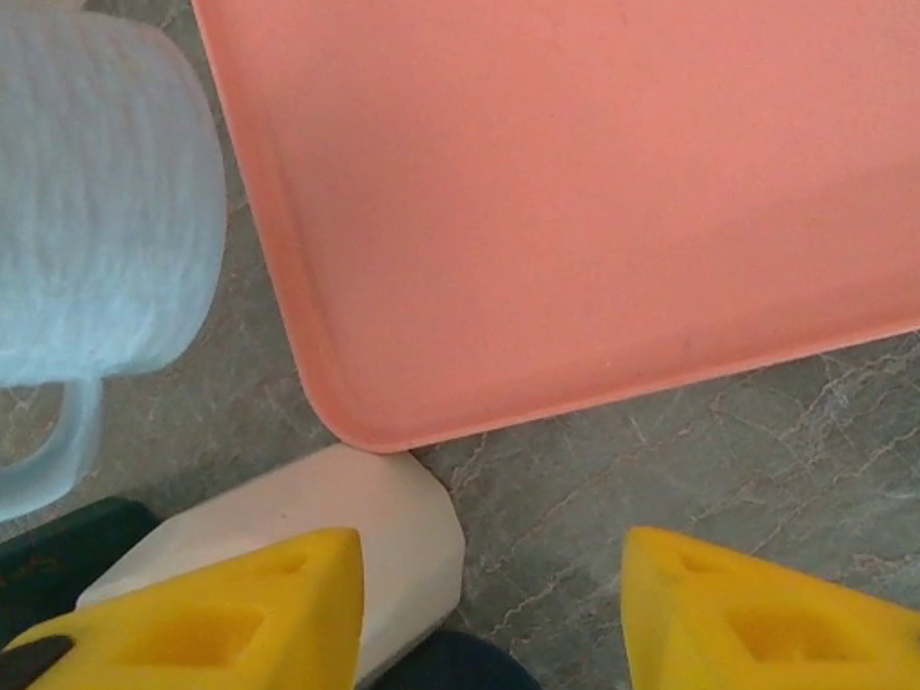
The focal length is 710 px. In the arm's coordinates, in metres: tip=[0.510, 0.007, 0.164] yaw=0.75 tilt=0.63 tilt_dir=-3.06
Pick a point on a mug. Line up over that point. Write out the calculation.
Mug: pixel (49, 210)
Spot straight below the gripper: (713, 385)
Gap right in the picture ≈ -0.114 m
Gap up in the picture ≈ 0.049 m
Picture right, in the arm's axes = (cos(yaw), sin(yaw)) = (cos(0.75), sin(0.75)) = (0.732, 0.682)
Picture up, in the arm's axes = (-sin(yaw), cos(yaw)) = (-0.682, 0.732)
Move = gap right · picture right + gap up · picture up = -0.114 · (0.732, 0.682) + 0.049 · (-0.682, 0.732) = (-0.117, -0.042) m
Goal = tip + move = (0.510, 0.007) + (-0.117, -0.042) = (0.393, -0.035) m
Distance to move = √((-0.117)² + (-0.042)²) = 0.124 m
Already lined up (within 0.02 m)? 0.124 ≥ 0.02, so no
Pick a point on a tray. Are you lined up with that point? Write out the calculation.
Tray: pixel (629, 102)
Spot straight below the gripper: (713, 385)
Gap right in the picture ≈ -0.028 m
Gap up in the picture ≈ 0.084 m
Picture right, in the arm's axes = (cos(yaw), sin(yaw)) = (cos(0.75), sin(0.75)) = (0.732, 0.682)
Picture up, in the arm's axes = (-sin(yaw), cos(yaw)) = (-0.682, 0.732)
Move = gap right · picture right + gap up · picture up = -0.028 · (0.732, 0.682) + 0.084 · (-0.682, 0.732) = (-0.078, 0.042) m
Goal = tip + move = (0.510, 0.007) + (-0.078, 0.042) = (0.432, 0.049) m
Distance to move = √((-0.078)² + 0.042²) = 0.089 m
Lined up (within 0.02 m)? 0.089 ≥ 0.02, so no
